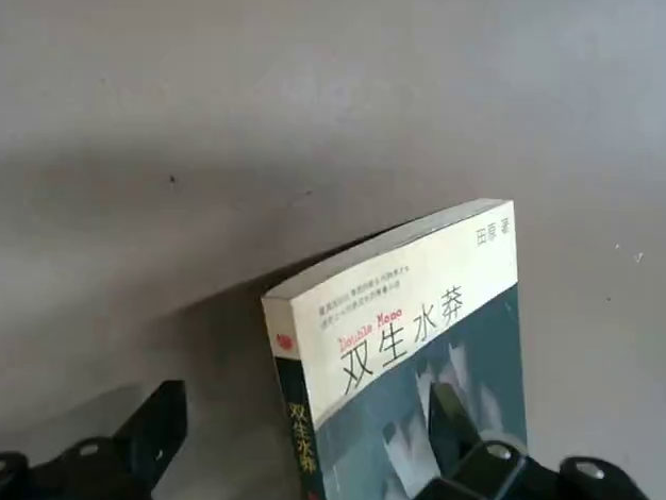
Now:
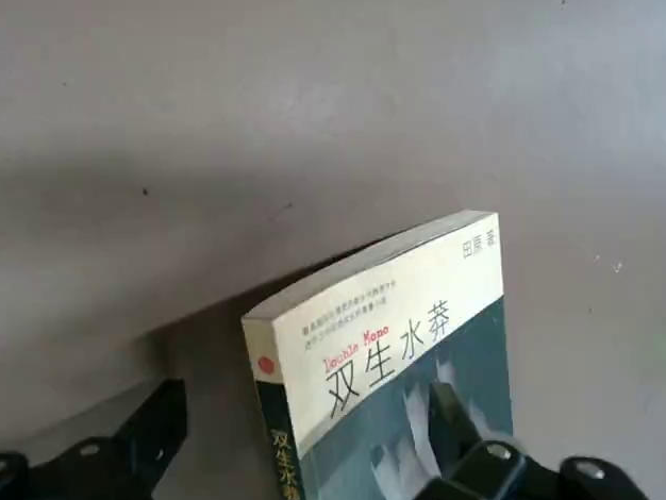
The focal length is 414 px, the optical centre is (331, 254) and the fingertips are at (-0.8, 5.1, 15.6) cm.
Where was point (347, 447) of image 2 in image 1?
[360, 422]
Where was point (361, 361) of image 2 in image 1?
[375, 342]
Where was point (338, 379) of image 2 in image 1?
[353, 358]
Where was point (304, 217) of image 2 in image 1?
[322, 205]
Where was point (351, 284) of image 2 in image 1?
[366, 268]
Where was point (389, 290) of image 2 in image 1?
[403, 275]
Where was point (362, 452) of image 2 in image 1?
[375, 428]
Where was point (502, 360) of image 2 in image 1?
[515, 348]
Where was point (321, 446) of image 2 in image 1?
[336, 420]
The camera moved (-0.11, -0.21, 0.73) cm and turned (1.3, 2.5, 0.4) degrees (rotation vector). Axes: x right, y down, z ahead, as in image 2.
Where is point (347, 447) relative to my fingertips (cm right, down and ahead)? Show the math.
Match in image 1: (360, 422)
Lens distortion: small
With the camera's turn undone = (360, 422) rotated by (-1.3, -2.5, -0.4) degrees = (343, 433)
Shift in y = 433 - 447 = -14 px
Pixels from centre = 433 - 254 = 179 px
Depth = (focal length * move down - pixels from centre * move ahead) / shift = (414 * (-0.21) - 179 * 0.73) / (-14) = (-86.94 - 130.67) / (-14) = -217.61 / (-14) = 15.5 cm
Right of the camera = (x - centre x) * depth / focal length = (347 - 331) * 15.5 / 414 = 0.6 cm
Down from the camera = (y - centre y) * depth / focal length = (447 - 254) * 15.5 / 414 = 7.2 cm
From the fingertips = (right, down, depth) - fingertips = (0.6, 7.2, 15.5) - (-0.8, 5.1, 15.6) = (1.4, 2.1, -0.1) cm
Is that point where the fingertips would close? no
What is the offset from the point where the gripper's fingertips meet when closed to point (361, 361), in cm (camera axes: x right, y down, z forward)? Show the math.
Match in image 1: (375, 342)
Lens distortion: small
With the camera's turn undone = (375, 342) rotated by (-1.3, -2.5, -0.4) degrees = (358, 351)
Shift in y = 351 - 361 = -10 px
Pixels from centre = 351 - 254 = 97 px
Depth = (focal length * move down - pixels from centre * move ahead) / shift = (414 * (-0.21) - 97 * 0.73) / (-10) = (-86.94 - 70.81) / (-10) = -157.75 / (-10) = 15.8 cm
Right of the camera = (x - centre x) * depth / focal length = (361 - 331) * 15.8 / 414 = 1.1 cm
Down from the camera = (y - centre y) * depth / focal length = (361 - 254) * 15.8 / 414 = 4.1 cm
From the fingertips = (right, down, depth) - fingertips = (1.1, 4.1, 15.8) - (-0.8, 5.1, 15.6) = (1.9, -1.0, 0.2) cm
Is that point where the fingertips would close? yes
